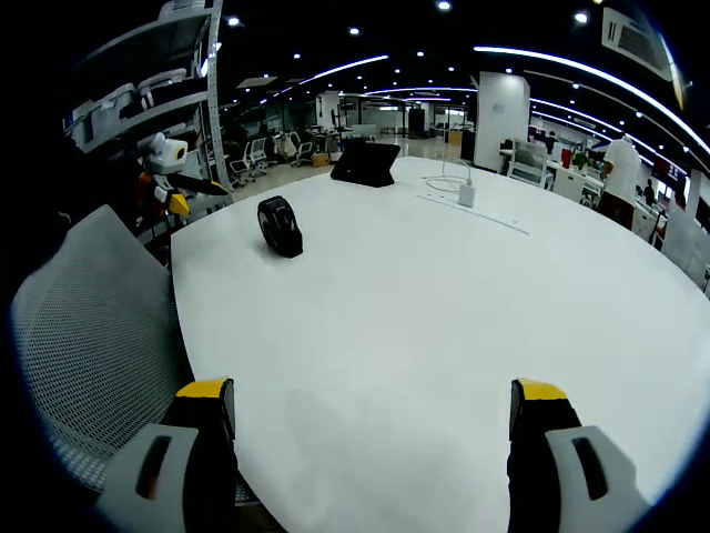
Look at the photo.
What depth would a depth sensor at the camera report for the point at (x=444, y=262)?
Approx. 329 mm.

Next: the point at (x=318, y=268) or the point at (x=487, y=353), which is closer to the camera?
The point at (x=487, y=353).

whether the point at (x=409, y=243) is farther from the viewer than the point at (x=387, y=107)
No.

